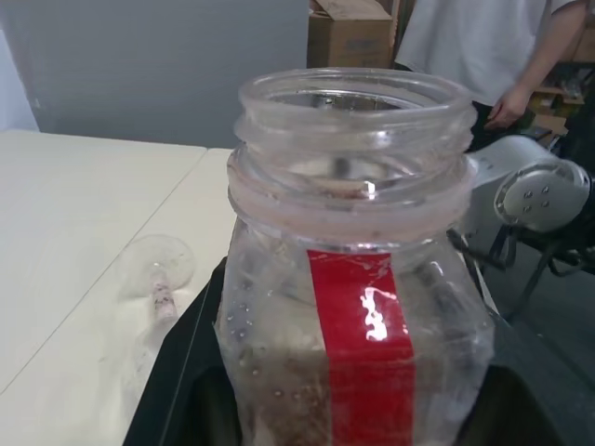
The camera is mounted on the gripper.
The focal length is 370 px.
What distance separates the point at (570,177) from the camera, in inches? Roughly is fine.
10 inches.
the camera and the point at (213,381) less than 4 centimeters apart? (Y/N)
N.
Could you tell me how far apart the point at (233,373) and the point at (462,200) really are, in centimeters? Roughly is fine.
5 centimeters.
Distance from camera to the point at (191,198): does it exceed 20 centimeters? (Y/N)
Y.
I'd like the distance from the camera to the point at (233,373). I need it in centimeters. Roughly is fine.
6 centimeters.
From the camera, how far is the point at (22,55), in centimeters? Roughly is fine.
67 centimeters.
